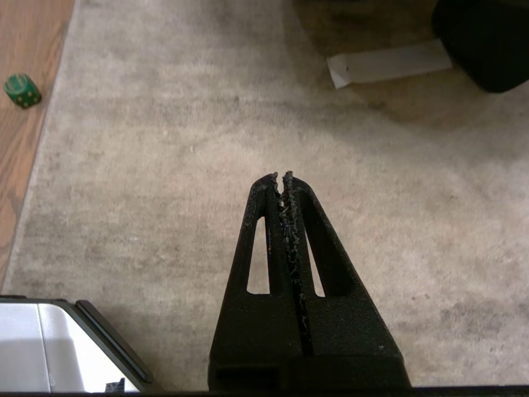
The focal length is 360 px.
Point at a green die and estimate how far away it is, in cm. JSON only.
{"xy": [21, 90], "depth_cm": 72.0}
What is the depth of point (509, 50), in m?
0.674
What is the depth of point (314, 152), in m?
0.728
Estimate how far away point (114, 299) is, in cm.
63.1
